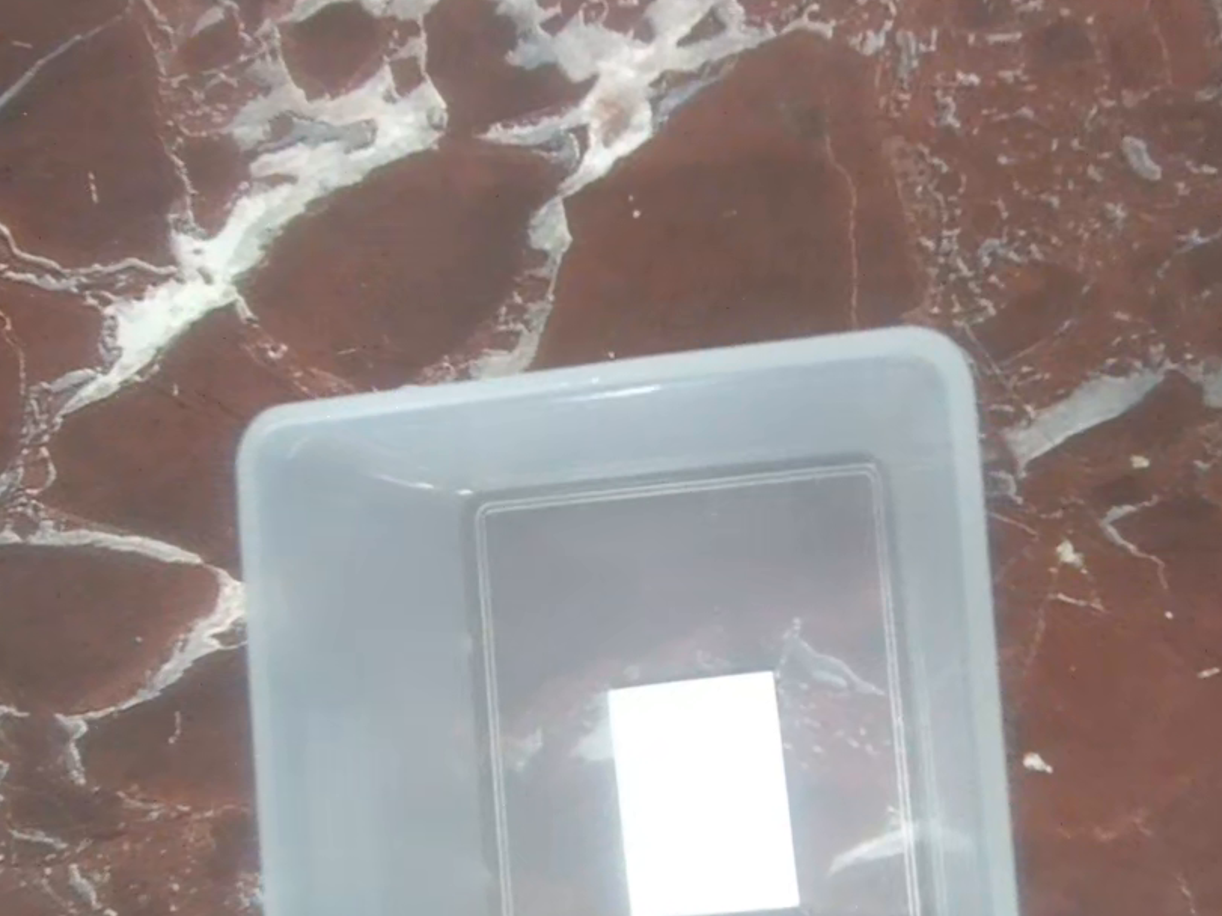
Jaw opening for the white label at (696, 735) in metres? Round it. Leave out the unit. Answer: 0.04
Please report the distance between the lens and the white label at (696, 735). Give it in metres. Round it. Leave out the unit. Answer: 0.21
